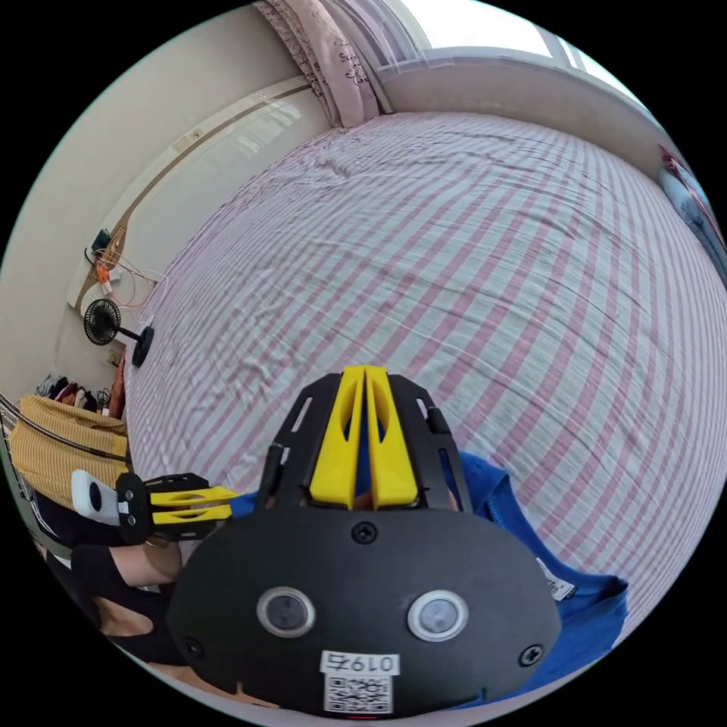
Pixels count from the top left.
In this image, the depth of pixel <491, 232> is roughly 27.2 cm.
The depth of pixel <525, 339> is 20.5 cm.
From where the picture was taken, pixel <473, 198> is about 31.4 cm away.
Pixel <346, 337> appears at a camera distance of 31.1 cm.
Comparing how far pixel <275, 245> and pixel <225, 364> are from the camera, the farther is pixel <275, 245>.
